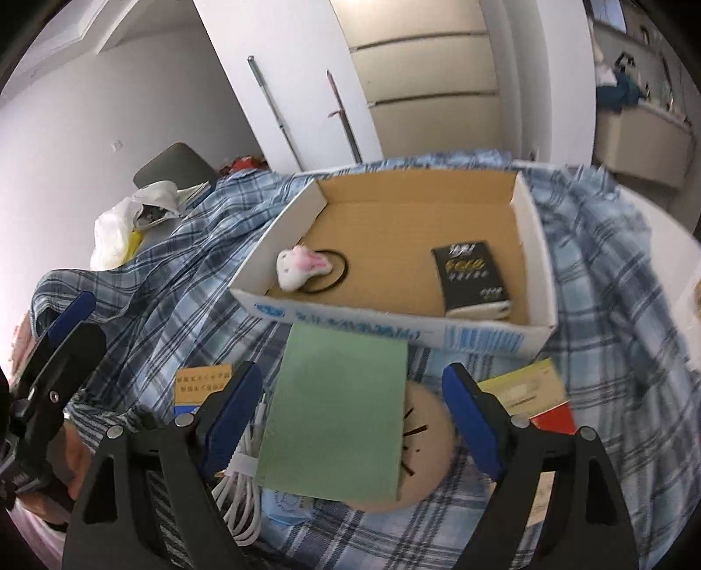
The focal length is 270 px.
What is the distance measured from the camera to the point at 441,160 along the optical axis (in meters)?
0.339

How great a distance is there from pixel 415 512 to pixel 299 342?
0.397 ft

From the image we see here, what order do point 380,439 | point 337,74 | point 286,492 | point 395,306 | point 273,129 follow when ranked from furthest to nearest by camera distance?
point 273,129
point 337,74
point 395,306
point 380,439
point 286,492

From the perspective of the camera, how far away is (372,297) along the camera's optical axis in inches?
8.57

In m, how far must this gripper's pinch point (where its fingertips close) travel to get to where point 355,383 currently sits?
0.015

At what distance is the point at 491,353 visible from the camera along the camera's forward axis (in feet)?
0.500

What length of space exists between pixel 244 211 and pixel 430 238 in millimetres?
296

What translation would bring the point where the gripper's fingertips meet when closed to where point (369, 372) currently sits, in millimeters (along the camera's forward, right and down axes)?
(13, 10, 7)

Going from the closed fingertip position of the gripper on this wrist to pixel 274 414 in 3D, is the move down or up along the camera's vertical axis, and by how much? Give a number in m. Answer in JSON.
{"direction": "down", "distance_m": 0.025}

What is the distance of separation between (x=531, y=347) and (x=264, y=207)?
15.26 inches

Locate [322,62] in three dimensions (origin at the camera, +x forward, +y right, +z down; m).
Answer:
(1.087, -0.153, -1.285)

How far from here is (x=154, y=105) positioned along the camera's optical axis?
67.64 inches

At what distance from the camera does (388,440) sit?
0.121 metres

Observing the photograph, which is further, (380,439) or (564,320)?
(564,320)

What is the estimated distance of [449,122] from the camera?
0.835 metres

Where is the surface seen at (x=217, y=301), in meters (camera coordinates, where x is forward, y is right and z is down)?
(0.250, -0.135, 0.009)

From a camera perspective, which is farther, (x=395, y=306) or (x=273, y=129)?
(x=273, y=129)

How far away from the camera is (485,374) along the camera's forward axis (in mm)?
151

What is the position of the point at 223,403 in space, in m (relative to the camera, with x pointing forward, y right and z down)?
(0.077, -0.042, 0.037)

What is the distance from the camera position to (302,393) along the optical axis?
132mm

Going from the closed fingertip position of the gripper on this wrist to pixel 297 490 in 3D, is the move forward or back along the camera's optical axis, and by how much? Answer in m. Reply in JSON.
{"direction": "back", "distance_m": 0.028}

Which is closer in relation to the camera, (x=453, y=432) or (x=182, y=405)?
(x=453, y=432)

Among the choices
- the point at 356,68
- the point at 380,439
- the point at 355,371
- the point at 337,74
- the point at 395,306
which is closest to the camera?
the point at 380,439

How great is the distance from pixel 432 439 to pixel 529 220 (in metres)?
0.183

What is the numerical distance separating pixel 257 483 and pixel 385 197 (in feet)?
0.966

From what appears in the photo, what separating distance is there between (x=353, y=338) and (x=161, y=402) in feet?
0.708

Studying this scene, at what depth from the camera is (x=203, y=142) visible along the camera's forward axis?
2.412 meters
